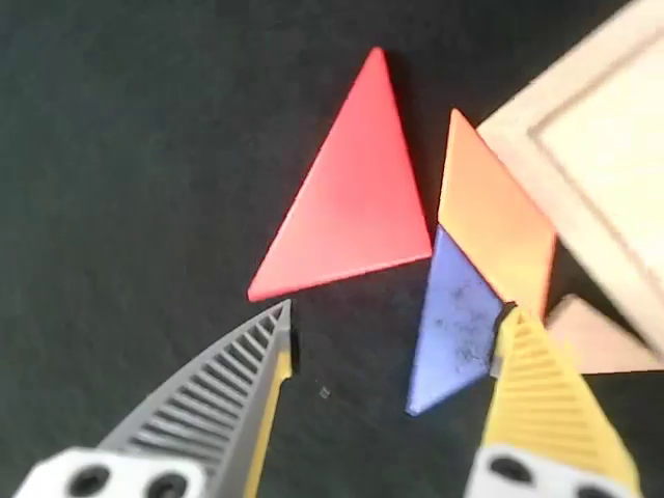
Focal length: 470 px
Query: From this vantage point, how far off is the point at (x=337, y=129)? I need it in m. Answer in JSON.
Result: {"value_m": 0.151}
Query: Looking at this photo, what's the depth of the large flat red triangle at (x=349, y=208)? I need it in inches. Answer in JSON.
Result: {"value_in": 6.1}
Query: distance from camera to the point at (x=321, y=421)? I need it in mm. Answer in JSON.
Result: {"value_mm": 178}
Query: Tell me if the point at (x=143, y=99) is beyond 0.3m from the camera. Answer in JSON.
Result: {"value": false}
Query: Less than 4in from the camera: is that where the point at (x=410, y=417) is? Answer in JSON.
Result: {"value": false}
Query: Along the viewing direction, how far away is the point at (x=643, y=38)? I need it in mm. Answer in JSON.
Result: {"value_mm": 130}
